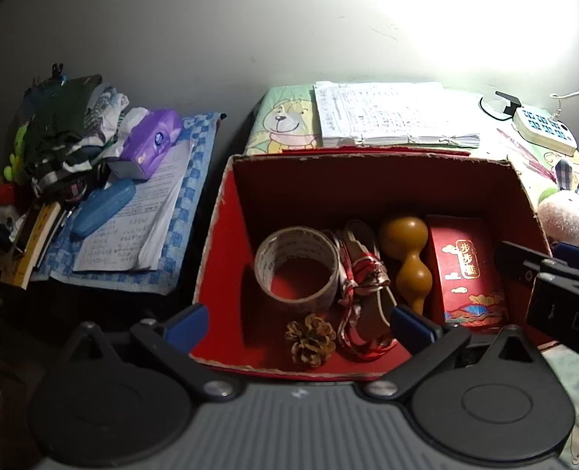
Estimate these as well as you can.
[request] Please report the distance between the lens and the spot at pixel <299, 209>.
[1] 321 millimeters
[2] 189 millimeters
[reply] [1]
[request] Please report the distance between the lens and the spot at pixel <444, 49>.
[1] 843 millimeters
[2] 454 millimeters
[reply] [2]
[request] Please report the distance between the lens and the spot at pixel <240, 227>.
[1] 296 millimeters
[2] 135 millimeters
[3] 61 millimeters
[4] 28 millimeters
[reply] [1]
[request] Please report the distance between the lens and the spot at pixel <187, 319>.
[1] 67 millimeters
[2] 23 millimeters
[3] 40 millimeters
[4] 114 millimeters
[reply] [4]
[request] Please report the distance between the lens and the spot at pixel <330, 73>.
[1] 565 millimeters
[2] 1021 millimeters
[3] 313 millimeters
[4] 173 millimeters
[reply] [1]
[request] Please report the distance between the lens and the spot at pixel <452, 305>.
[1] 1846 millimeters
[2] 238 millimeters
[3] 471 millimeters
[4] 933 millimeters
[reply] [2]
